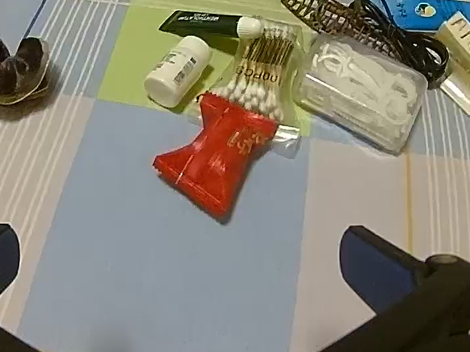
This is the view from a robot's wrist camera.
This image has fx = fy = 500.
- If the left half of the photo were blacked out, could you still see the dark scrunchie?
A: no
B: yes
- A: no
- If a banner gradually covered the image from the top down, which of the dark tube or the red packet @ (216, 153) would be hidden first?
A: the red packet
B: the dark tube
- B: the dark tube
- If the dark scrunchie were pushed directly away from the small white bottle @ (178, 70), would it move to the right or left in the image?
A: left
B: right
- A: left
